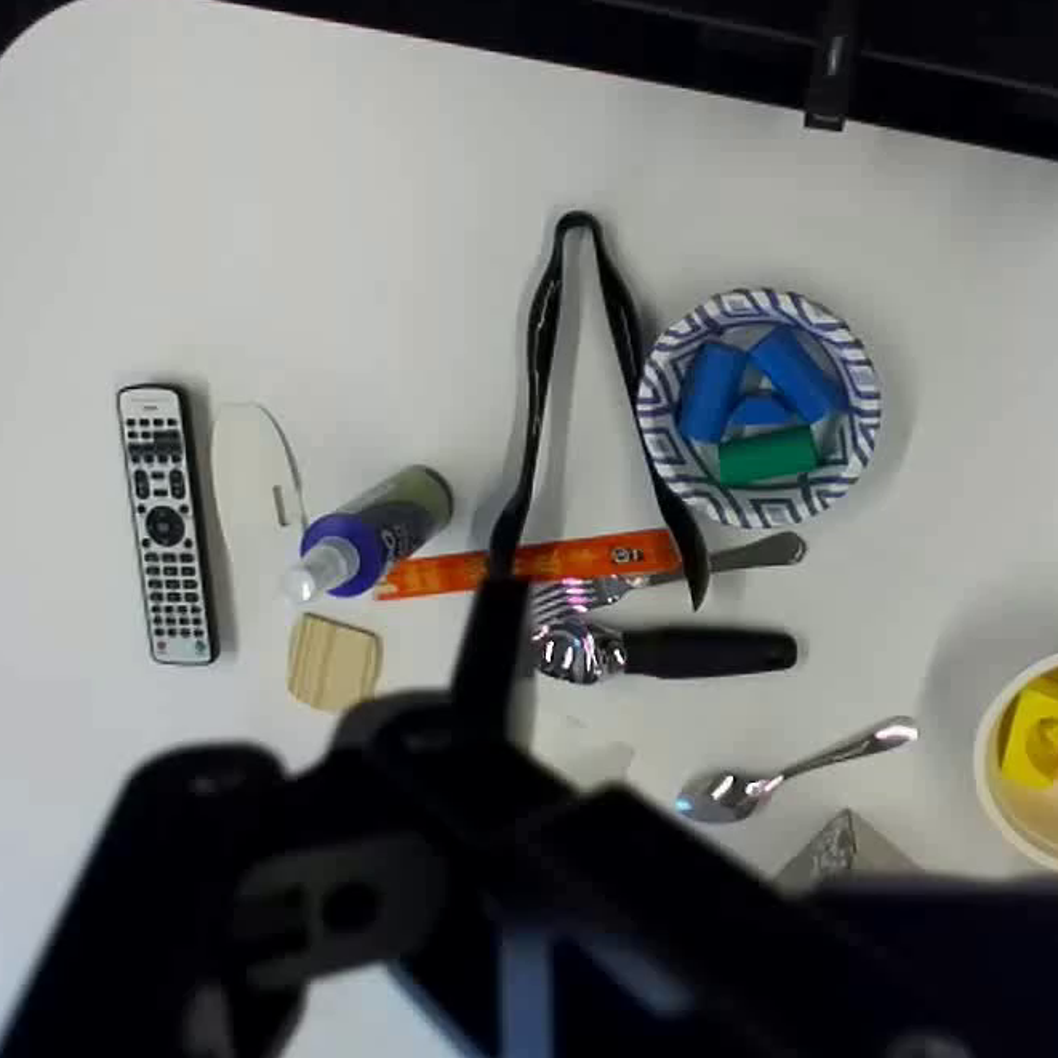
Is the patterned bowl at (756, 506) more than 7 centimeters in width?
Yes.
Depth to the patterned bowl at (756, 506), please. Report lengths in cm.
75.3 centimeters.
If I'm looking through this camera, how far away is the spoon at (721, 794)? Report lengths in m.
0.818 meters.
